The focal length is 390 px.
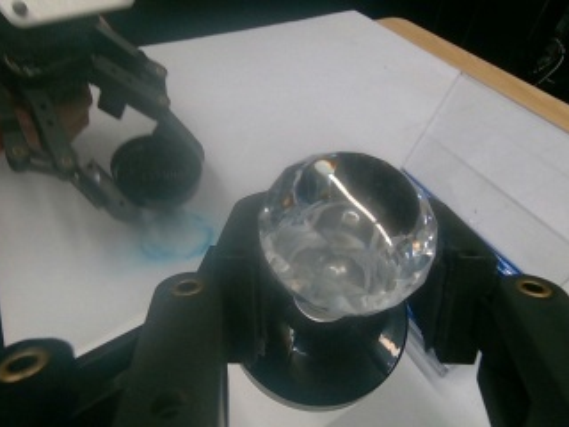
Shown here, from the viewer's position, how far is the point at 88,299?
234 millimetres

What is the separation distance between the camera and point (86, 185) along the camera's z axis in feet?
0.723

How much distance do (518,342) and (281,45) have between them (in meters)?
0.490

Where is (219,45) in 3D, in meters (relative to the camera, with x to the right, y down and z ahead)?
(-0.079, -0.207, 0.479)

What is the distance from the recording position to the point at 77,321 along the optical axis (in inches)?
8.85

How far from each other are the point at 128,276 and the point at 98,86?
12.3 cm

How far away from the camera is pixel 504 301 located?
0.066 metres

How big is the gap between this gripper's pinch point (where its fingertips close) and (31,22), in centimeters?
17.0

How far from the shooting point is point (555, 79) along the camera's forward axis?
1642mm

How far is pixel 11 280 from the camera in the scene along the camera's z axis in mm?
242

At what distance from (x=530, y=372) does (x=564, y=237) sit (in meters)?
0.230

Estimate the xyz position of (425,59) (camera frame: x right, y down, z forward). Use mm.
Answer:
(180, -196, 481)

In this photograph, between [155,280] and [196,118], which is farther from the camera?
[196,118]

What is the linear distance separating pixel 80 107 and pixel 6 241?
0.332ft

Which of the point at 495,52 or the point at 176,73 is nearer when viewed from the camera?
the point at 176,73

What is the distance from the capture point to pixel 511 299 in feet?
0.214

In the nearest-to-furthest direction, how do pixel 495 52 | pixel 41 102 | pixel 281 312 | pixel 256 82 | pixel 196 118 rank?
pixel 281 312 → pixel 41 102 → pixel 196 118 → pixel 256 82 → pixel 495 52

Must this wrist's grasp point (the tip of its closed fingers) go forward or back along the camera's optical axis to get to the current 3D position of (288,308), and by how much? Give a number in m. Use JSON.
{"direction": "back", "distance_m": 0.026}

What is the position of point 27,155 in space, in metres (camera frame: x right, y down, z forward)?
(-0.135, -0.031, 0.210)

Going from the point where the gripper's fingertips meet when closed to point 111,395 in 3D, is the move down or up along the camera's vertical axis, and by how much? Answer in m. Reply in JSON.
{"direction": "down", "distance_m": 0.020}

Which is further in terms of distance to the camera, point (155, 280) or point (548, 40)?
point (548, 40)

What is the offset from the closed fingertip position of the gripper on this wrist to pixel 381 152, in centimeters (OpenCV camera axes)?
(7.3, -6.4, 23.3)

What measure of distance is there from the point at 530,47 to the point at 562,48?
0.133 meters

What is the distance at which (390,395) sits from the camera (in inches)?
7.84

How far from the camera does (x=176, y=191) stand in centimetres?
24.2

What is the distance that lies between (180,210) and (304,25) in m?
0.372

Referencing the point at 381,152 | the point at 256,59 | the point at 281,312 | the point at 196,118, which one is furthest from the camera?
the point at 256,59
